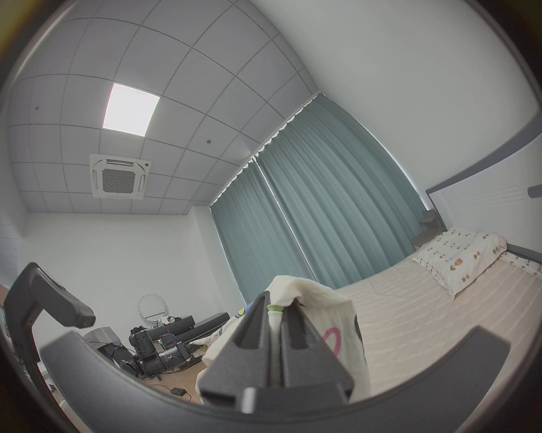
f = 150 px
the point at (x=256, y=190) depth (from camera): 255.6 centimeters
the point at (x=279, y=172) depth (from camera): 228.1 centimeters
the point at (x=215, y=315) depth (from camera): 240.8 centimeters
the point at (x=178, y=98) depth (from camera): 118.5 centimeters
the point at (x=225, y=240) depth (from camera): 306.8 centimeters
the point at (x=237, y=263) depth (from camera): 285.5 centimeters
